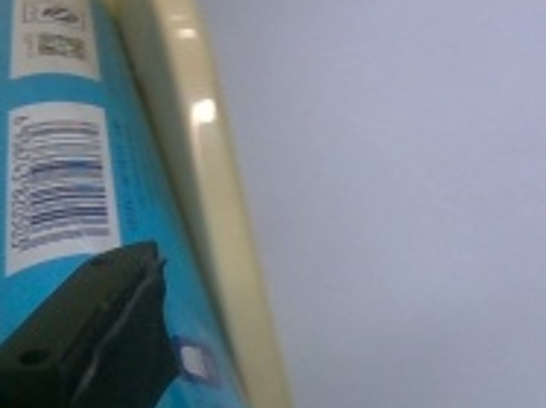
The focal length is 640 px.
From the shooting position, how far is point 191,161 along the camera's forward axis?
0.160 meters

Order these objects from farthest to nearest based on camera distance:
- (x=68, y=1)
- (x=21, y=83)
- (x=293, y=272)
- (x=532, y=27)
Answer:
1. (x=532, y=27)
2. (x=293, y=272)
3. (x=68, y=1)
4. (x=21, y=83)

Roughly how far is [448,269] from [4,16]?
0.764 feet

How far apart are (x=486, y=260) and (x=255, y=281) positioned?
0.210 meters

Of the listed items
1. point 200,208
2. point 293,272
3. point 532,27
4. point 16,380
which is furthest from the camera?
point 532,27

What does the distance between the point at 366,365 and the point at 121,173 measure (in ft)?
0.633

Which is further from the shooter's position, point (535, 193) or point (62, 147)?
point (535, 193)

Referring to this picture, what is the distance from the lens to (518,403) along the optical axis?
0.329 m

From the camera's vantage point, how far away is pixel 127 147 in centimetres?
17.7

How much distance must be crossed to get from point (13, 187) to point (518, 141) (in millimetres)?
272

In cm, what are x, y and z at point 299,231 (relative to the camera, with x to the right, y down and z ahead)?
(1.4, 1.4, 31.4)

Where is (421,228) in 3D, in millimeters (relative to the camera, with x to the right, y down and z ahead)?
(78, 13, 327)

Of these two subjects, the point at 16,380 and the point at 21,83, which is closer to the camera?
the point at 16,380

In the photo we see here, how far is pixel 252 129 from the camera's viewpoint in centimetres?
31.4

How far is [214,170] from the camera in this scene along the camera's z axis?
0.159 metres

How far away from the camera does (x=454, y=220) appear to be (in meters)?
0.332

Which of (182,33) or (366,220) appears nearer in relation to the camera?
(182,33)

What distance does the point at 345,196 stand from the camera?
0.321m

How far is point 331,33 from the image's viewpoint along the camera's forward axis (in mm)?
328

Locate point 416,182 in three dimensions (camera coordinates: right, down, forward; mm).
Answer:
(75, -11, 329)

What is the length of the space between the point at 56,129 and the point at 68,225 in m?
0.040

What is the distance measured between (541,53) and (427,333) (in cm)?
17.0

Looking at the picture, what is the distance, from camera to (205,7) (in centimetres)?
31.6
